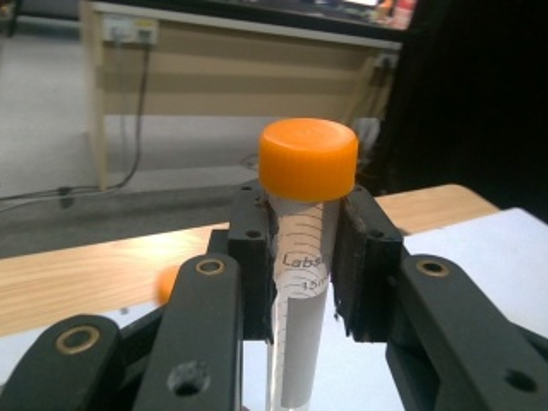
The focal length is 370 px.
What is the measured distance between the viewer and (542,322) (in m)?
0.39

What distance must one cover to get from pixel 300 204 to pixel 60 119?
7.385 feet

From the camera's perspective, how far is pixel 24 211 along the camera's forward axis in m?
1.34

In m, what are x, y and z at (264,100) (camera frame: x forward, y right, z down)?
(1.611, -0.042, -0.456)

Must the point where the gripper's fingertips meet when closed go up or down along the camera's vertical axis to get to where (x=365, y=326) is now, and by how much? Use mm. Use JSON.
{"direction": "down", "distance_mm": 25}

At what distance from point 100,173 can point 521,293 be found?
149.5 cm

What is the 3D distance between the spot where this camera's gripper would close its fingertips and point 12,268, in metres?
0.32

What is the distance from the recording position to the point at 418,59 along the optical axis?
1.32 metres

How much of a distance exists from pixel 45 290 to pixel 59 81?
2.55 metres

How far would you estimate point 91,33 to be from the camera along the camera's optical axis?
1229 millimetres

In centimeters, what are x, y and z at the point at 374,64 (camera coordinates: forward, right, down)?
(171.6, 45.7, -64.7)

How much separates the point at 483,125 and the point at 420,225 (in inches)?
37.13

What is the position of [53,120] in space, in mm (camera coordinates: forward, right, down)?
(1930, -1175, -453)

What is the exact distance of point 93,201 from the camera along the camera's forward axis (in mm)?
1471

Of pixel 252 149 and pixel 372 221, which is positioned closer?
pixel 372 221

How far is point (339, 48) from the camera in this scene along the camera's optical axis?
1.61 meters

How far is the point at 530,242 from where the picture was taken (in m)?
0.51

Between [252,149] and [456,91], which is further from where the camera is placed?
[252,149]

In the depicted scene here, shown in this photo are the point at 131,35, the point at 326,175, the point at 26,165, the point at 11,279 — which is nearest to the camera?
the point at 326,175

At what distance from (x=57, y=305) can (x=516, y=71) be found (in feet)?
4.41

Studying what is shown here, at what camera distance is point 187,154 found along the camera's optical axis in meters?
1.90

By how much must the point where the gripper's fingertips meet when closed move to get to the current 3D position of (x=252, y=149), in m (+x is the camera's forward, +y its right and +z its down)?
(1.981, -0.128, -0.315)

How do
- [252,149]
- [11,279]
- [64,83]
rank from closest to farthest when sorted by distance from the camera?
[11,279] < [252,149] < [64,83]

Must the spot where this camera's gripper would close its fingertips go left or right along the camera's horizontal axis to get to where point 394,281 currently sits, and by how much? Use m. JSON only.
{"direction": "right", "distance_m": 0.020}

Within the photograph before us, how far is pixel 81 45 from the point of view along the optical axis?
3101 mm

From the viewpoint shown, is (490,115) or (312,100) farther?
(312,100)

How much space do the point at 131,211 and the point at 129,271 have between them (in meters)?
1.20
